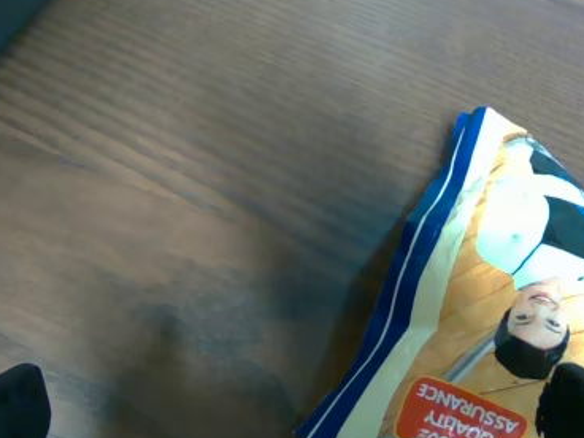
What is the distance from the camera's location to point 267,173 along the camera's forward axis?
197mm

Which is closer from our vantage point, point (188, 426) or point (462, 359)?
point (462, 359)

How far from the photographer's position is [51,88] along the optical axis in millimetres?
198

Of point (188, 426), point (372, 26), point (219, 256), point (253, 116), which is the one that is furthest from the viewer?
point (372, 26)

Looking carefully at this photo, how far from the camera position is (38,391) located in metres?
0.096

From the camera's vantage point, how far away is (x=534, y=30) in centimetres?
24.7

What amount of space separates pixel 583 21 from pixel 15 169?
26.8cm

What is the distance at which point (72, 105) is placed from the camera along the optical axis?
19.6cm

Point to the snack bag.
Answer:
(526, 291)

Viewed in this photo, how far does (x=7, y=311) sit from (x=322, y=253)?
10.6 centimetres

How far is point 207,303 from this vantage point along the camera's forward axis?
175mm

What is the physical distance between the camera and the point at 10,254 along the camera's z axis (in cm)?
17.1

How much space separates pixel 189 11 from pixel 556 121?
0.168 m

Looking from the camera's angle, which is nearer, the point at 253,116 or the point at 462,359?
the point at 462,359

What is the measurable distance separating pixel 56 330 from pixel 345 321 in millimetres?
95

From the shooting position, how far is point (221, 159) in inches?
7.72

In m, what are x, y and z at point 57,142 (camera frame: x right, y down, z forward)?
(-0.087, -0.029, 0.189)

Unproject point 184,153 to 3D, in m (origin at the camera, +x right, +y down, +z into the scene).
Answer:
(-0.041, -0.025, 0.195)
